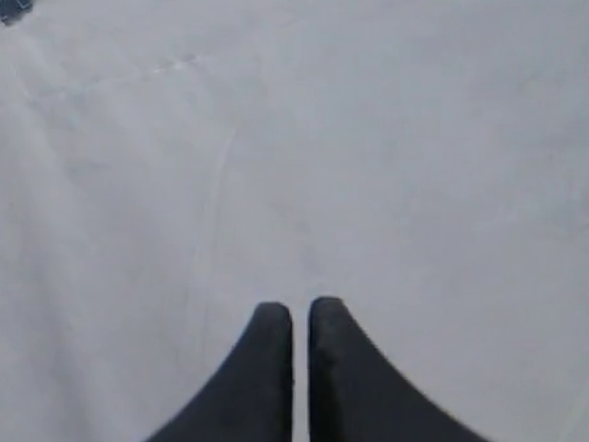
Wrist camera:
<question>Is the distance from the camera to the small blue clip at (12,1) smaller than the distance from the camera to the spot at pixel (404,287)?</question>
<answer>nope</answer>
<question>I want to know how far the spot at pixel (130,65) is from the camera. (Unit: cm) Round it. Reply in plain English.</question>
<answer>The distance from the camera to the spot at pixel (130,65) is 85 cm.</answer>
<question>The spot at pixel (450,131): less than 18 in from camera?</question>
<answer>nope</answer>
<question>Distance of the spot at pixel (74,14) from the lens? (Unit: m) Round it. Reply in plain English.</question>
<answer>The spot at pixel (74,14) appears at a camera distance of 0.88 m.</answer>
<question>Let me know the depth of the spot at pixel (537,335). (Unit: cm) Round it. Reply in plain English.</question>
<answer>From the viewpoint of this photo, the spot at pixel (537,335) is 68 cm away.</answer>
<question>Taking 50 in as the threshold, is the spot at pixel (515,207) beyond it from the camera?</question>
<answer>nope</answer>
